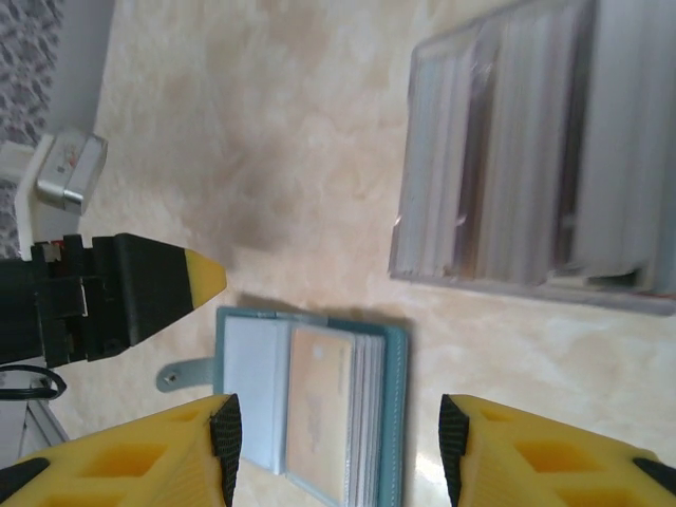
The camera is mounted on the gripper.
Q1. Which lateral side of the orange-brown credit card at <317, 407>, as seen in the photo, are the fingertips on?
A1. right

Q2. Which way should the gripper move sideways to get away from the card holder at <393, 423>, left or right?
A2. left

